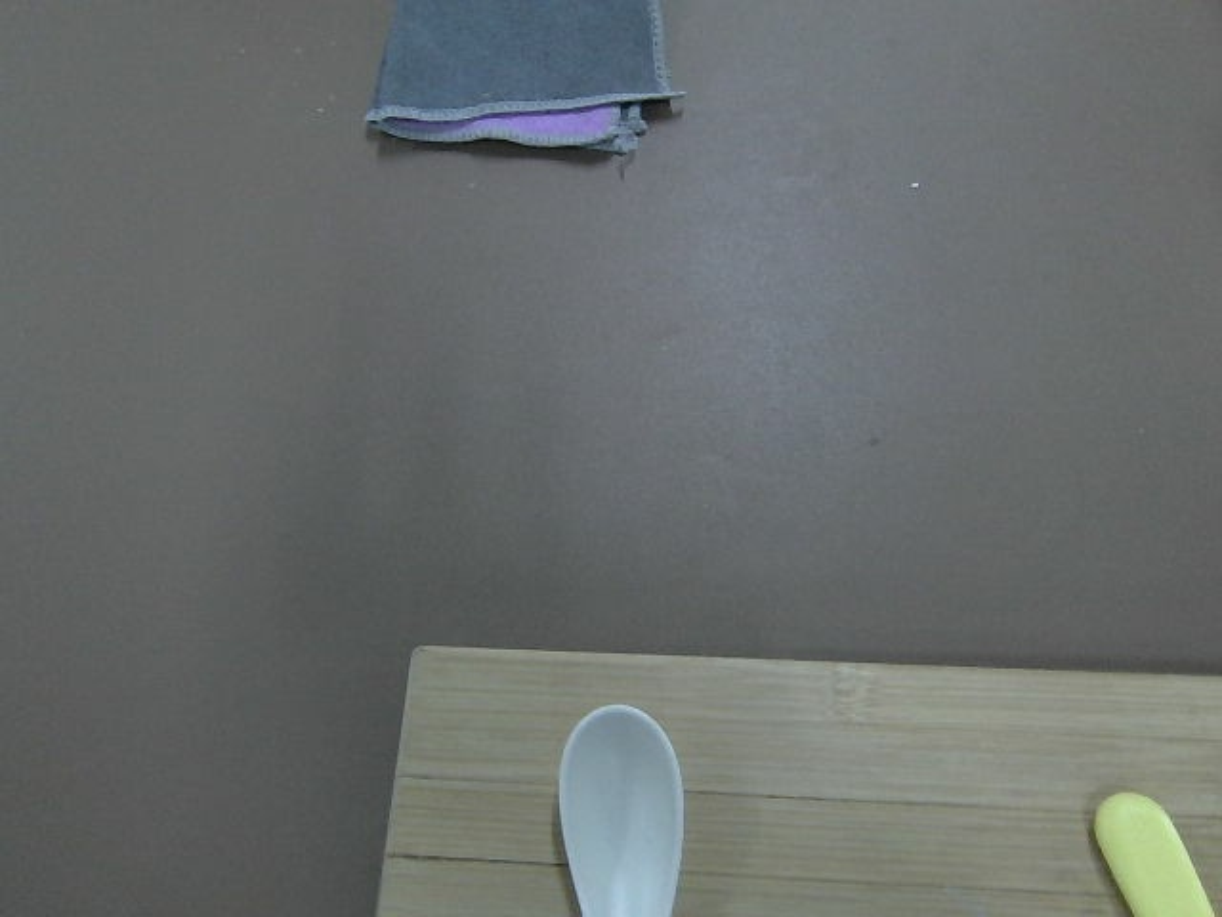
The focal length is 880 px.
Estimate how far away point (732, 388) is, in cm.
34.3
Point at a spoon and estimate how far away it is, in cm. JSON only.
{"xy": [621, 784], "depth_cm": 26.0}
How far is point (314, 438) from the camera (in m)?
0.340
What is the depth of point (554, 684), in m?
0.285
